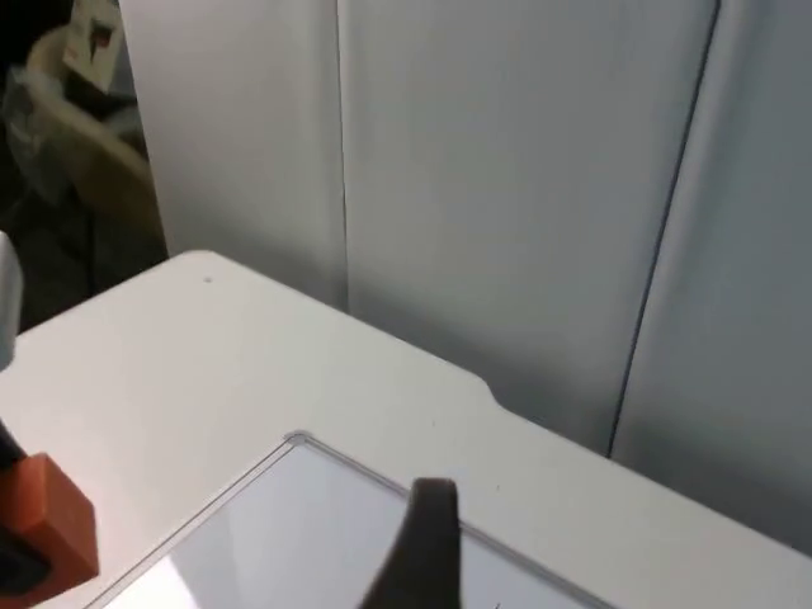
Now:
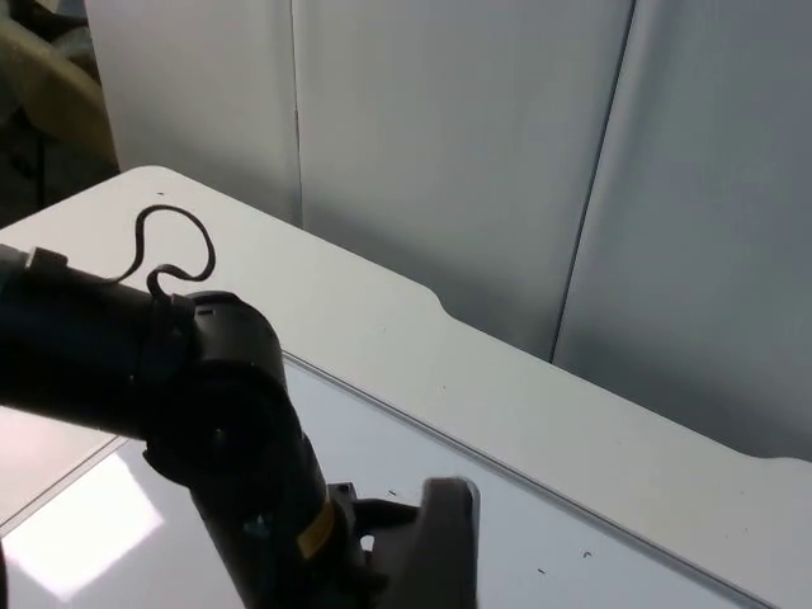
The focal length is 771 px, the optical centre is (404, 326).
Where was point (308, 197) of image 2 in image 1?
[354, 280]
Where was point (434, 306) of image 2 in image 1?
[485, 396]
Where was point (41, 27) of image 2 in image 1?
[93, 106]
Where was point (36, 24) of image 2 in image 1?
[88, 104]
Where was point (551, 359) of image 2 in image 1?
[610, 452]
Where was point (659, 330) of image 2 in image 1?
[727, 424]
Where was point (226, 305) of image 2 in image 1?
moved
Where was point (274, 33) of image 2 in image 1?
[322, 124]
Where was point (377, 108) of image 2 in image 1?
[425, 196]
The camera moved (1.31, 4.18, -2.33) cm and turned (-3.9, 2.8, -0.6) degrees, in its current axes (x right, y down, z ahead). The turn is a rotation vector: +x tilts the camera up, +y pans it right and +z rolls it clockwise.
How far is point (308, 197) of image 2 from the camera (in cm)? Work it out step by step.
Match in image 1: (354, 280)
Lens distortion: small
With the camera's turn undone = (354, 280) rotated by (3.9, -2.8, 0.6) degrees = (316, 226)
Shift in y = 226 - 197 = 29 px
Pixels from centre = 226 - 326 = -100 px
Depth = (focal length × move down - pixels from centre × move ahead) / shift = (771 × 4.18 - (-100) × (-2.33)) / 29 = (3222.78 - 233) / 29 = 2989.78 / 29 = 103.1 cm
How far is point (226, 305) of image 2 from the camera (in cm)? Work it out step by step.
Match in image 1: it moved, so can't triangulate
Depth ≈ 31.3 cm
